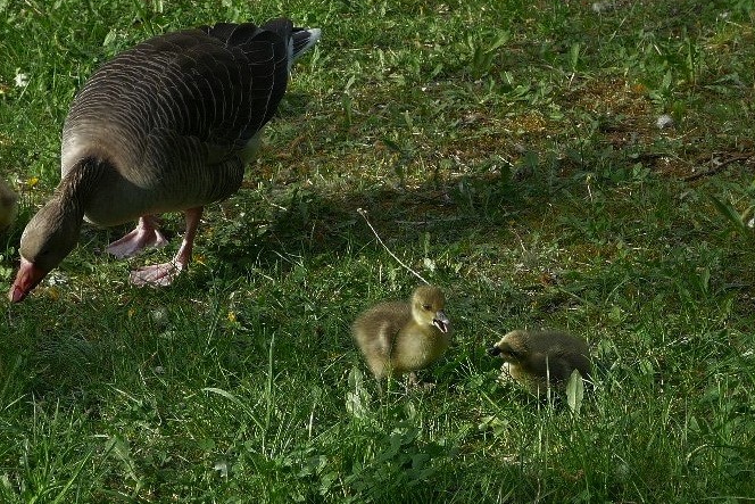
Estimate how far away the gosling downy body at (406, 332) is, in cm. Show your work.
Edges: (361, 354), (447, 316)
Real span ~ 28.0 cm
Span in the image = sqrt((447 - 361)**2 + (354 - 316)**2) = 94 px
Focal length ~ 2940 px
Depth = focal length * real span / span in the image = 2940 * 28.0 / 94 = 875.7 cm
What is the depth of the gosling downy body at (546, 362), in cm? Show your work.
Edges: (487, 352), (588, 352)
Real span ~ 29.4 cm
Span in the image = 588 - 487 = 101 px
Depth = focal length * real span / span in the image = 2940 * 29.4 / 101 = 855.8 cm
